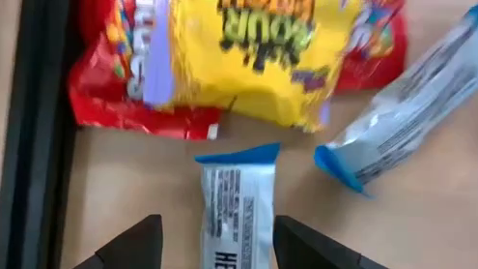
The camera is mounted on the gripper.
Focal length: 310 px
fingertips—the yellow packet at (259, 47) distance?

That's about 6.7 centimeters.

sideways move needed to align with the red candy packet at (375, 62)?

Something like 6.2 centimeters to the right.

In the gripper's camera frame: up or down to point at the red candy packet at (375, 62)?

Up, toward the red candy packet at (375, 62).

How far ahead of the fingertips is the red candy packet at (375, 62), measured along the gripper's pointing direction?

Something like 3.5 centimeters.

